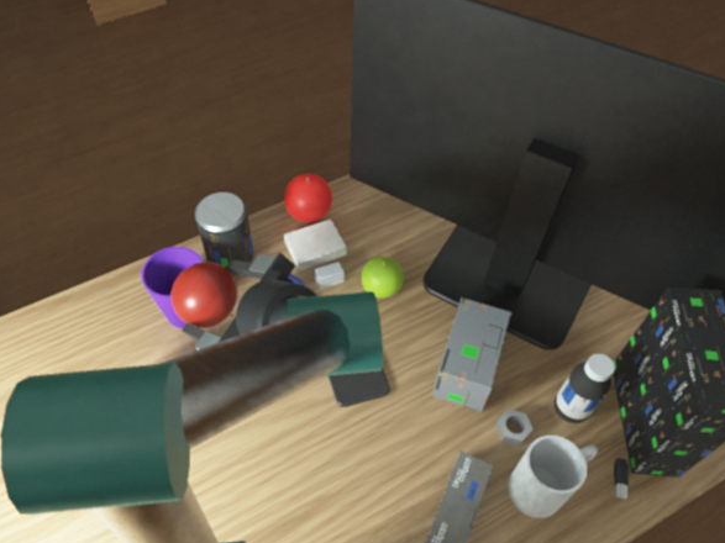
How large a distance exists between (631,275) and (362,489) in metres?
0.438

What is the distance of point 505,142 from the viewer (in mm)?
818

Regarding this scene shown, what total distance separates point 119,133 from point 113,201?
13.08 inches

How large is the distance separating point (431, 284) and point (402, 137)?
0.740 feet

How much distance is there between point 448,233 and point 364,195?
0.155 m

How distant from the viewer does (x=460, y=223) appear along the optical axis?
3.180 ft

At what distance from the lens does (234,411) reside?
0.385 metres

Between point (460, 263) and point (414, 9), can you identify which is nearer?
point (414, 9)

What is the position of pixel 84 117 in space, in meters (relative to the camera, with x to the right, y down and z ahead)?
(-1.034, -0.573, 2.401)

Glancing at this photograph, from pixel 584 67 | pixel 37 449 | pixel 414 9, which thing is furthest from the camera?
pixel 414 9

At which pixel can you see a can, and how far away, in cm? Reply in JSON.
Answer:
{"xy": [224, 228], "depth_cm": 91.5}

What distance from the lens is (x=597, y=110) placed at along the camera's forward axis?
2.375ft

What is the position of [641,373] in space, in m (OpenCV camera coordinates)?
(0.343, 0.126, 0.834)

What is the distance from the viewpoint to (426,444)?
856mm

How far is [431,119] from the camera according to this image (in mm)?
852

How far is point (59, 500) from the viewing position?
0.297 m

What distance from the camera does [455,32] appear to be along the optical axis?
743 millimetres

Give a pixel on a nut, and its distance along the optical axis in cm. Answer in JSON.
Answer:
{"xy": [519, 421], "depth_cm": 86.8}

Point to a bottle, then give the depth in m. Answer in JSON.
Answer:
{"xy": [584, 389], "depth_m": 0.814}

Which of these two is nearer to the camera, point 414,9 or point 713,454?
point 414,9

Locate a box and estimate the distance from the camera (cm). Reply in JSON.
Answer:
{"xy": [682, 384], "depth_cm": 73.1}
